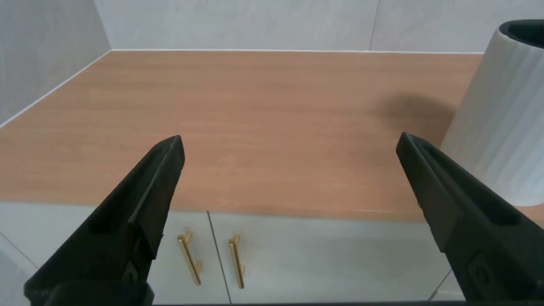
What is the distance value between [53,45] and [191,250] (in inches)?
24.03

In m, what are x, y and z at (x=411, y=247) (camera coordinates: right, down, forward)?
(0.231, 0.156, 0.461)

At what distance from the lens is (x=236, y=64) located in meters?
0.799

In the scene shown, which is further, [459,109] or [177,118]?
[177,118]

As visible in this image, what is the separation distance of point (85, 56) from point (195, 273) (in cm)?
68.2

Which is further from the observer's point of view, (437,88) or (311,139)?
(437,88)

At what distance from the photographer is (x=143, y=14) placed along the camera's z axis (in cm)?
83.0

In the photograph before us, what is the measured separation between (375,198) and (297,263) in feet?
0.661

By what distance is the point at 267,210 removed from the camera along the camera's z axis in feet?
1.276

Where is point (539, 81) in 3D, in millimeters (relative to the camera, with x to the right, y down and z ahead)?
(294, -78, 308)

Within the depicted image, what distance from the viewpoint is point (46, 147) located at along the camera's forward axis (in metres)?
0.494

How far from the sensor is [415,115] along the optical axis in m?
0.573

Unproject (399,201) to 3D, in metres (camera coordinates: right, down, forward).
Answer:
(0.179, 0.068, 0.394)

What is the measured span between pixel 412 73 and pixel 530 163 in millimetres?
452

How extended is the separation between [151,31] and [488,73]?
0.859 meters

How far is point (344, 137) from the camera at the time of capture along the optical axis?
51.5cm

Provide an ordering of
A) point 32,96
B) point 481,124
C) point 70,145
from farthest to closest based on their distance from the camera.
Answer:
point 32,96 > point 70,145 > point 481,124

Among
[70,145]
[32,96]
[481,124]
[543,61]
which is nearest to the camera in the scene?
[543,61]

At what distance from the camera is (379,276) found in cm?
53.2

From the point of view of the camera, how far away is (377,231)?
0.431 metres

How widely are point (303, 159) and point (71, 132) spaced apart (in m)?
0.438

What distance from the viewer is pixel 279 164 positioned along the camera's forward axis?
456 millimetres

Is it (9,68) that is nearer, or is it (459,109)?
(459,109)
